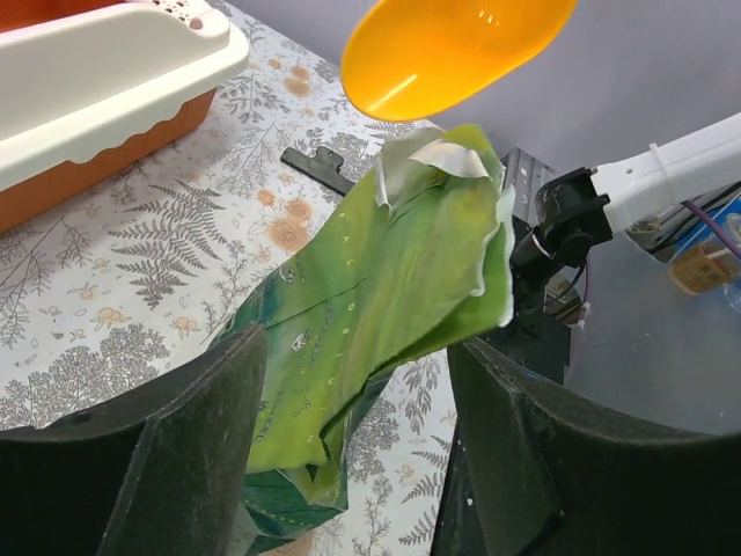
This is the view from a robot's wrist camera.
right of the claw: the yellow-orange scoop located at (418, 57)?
Yes
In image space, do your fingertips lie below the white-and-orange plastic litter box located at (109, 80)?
Yes.
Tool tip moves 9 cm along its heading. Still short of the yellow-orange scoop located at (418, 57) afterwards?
Yes
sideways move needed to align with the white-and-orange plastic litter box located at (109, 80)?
Looks like 19.4 cm to the left.
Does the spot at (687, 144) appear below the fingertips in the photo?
No.
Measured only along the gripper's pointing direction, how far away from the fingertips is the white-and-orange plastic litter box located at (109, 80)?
25.7 cm ahead.
